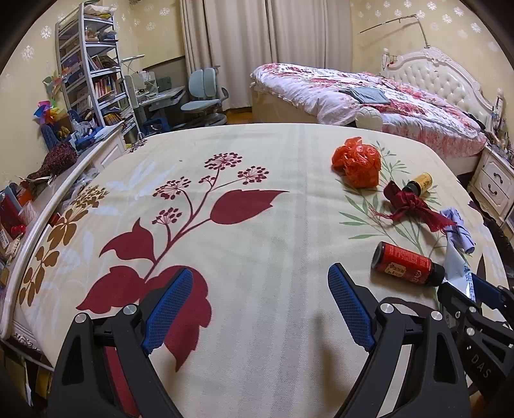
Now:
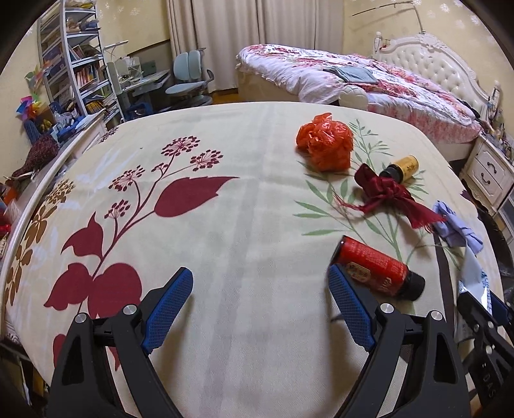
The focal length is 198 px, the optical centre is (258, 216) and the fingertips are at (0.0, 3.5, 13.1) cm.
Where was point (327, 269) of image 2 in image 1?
[370, 267]
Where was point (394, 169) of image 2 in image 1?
[414, 185]
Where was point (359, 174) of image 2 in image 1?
[388, 189]
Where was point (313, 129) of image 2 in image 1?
[348, 151]
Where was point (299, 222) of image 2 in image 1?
[345, 229]
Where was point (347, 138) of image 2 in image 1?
[377, 160]
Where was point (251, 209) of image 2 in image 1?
[304, 218]
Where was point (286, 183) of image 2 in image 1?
[329, 197]
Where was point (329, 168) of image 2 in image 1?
[362, 185]
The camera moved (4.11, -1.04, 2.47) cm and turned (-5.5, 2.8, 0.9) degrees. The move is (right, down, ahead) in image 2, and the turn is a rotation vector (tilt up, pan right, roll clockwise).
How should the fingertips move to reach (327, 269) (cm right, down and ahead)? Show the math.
Same point in image 1: (370, 267)
Lens distortion: too large to triangulate
Depth ≈ 12.4 cm
Right of the camera ≈ 4.7 cm
Down from the camera ≈ 3.6 cm
Offset = (right, down, depth) − fingertips = (4.7, 3.6, 12.4) − (0.0, 3.5, 13.1) = (4.7, 0.1, -0.7) cm
Is that point where the fingertips would close? maybe
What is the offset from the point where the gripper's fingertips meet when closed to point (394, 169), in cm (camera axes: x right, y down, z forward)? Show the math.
Same point in image 1: (414, 185)
Lens distortion: too large to triangulate
Depth ≈ 16.1 cm
Right of the camera ≈ 13.9 cm
Down from the camera ≈ -4.7 cm
Offset = (right, down, depth) − fingertips = (13.9, -4.7, 16.1) − (0.0, 3.5, 13.1) = (13.9, -8.2, 3.0) cm
Is that point where the fingertips would close? no
